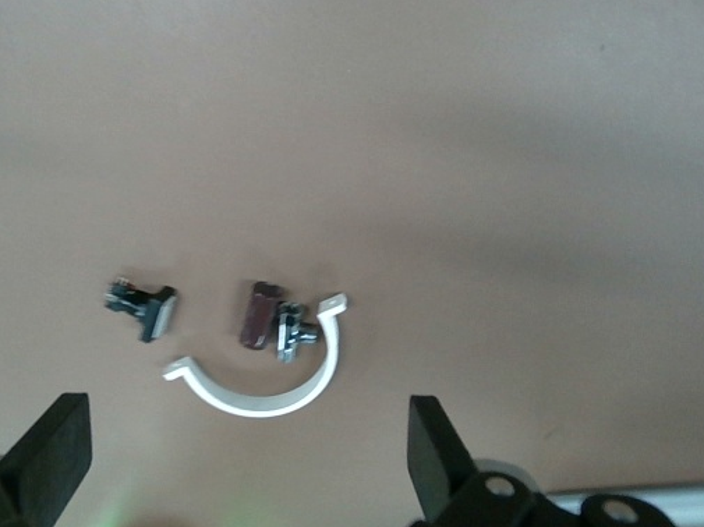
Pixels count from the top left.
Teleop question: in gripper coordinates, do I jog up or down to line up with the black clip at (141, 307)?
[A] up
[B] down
[B] down
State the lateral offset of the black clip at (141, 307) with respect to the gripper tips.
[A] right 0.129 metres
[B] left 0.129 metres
[B] left 0.129 metres
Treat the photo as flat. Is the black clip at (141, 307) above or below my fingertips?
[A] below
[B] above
[B] above
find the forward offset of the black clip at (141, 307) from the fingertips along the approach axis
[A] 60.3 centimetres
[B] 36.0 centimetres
[B] 36.0 centimetres
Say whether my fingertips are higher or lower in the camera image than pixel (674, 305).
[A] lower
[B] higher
[A] lower
